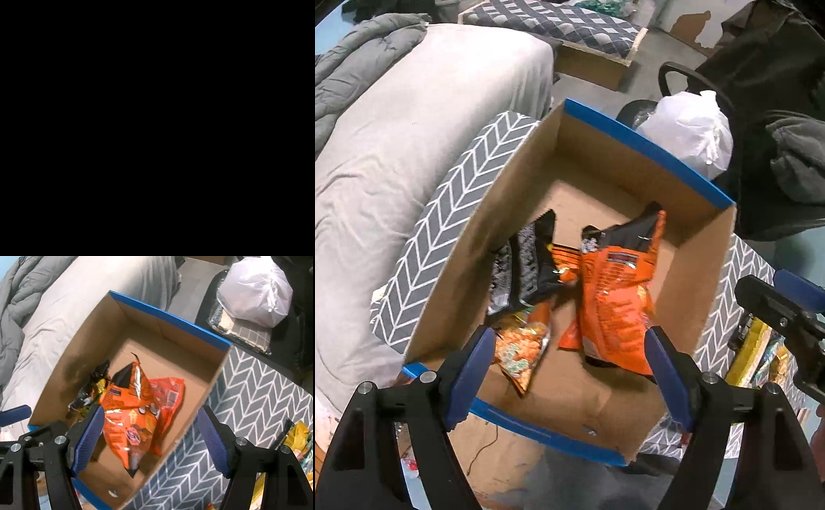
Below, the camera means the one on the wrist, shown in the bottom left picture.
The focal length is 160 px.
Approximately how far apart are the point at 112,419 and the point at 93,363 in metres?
0.160

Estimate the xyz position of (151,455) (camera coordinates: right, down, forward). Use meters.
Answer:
(-0.007, 0.135, 0.285)

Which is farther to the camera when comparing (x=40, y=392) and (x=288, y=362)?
(x=40, y=392)

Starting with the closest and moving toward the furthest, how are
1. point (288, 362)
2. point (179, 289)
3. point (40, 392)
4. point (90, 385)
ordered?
point (90, 385) < point (288, 362) < point (40, 392) < point (179, 289)

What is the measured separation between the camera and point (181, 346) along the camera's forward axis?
11.95 inches

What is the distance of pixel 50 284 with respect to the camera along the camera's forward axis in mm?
842

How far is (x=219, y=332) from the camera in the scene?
0.473 metres

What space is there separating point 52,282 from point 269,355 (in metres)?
1.352

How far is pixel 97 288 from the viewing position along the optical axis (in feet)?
2.355

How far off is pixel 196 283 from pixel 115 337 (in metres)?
1.100

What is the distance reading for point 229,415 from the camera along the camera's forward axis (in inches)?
10.65

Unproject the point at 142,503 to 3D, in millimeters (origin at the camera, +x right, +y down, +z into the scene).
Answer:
(-24, 249, 269)

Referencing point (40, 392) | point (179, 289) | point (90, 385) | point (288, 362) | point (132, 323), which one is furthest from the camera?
point (179, 289)

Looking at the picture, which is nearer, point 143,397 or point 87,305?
point 143,397

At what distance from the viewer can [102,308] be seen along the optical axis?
0.840 feet

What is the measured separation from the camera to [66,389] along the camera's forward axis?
29.0 centimetres

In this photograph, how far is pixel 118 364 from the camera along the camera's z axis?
0.333m

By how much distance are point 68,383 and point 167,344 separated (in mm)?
210

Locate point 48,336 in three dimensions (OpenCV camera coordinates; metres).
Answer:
(-0.605, -0.246, 0.743)

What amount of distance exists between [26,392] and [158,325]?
879 millimetres

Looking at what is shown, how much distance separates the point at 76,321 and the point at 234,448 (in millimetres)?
838

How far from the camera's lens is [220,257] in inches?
39.62

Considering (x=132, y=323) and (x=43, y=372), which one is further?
(x=43, y=372)
